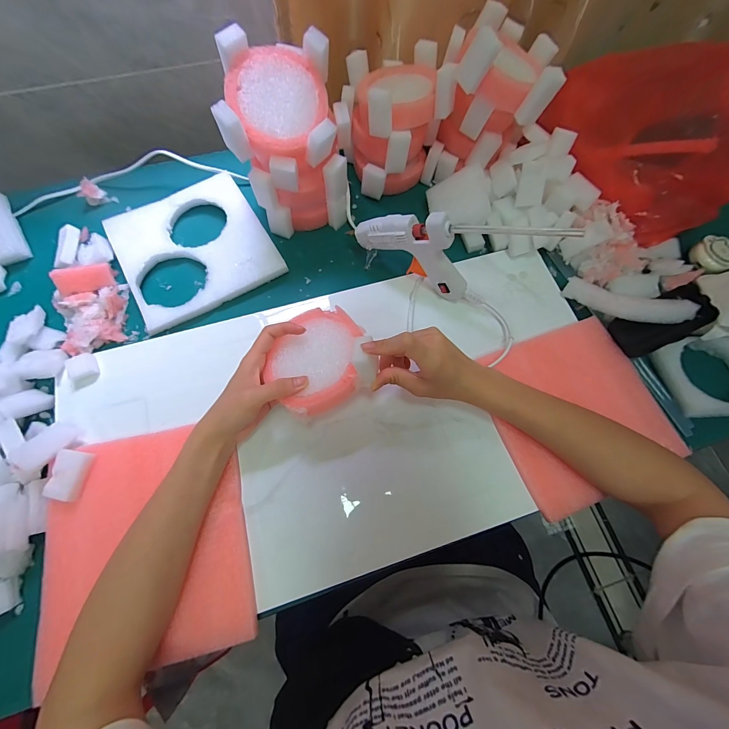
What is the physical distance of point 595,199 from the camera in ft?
1.348

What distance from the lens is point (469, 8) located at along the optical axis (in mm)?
418

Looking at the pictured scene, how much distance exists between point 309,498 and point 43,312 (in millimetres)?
382

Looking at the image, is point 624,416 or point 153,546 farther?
point 624,416

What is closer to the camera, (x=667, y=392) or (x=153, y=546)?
(x=153, y=546)

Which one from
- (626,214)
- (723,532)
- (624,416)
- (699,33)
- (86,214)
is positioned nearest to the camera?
(723,532)

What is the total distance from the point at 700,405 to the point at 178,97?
0.822m

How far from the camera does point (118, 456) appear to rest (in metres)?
0.320

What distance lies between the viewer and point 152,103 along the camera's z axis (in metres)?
0.516

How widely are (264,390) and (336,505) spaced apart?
5.37 inches

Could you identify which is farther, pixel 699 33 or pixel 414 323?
pixel 699 33

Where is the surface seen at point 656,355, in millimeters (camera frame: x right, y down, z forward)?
(344, -11, 389)

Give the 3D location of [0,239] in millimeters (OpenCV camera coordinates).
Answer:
(-446, -153, 404)

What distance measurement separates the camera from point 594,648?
246 mm

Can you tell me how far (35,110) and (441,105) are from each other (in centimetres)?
59.2

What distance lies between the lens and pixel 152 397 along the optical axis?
362mm

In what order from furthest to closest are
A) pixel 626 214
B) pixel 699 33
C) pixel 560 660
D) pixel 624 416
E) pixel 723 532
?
pixel 699 33 → pixel 626 214 → pixel 624 416 → pixel 560 660 → pixel 723 532

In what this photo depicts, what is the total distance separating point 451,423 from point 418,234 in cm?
20.3

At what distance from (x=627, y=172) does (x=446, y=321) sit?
0.272m

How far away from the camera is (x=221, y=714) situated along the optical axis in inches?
33.55

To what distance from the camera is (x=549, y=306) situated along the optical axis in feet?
1.346

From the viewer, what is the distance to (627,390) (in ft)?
1.189

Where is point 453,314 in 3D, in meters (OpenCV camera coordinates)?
(0.109, -0.061, 0.404)
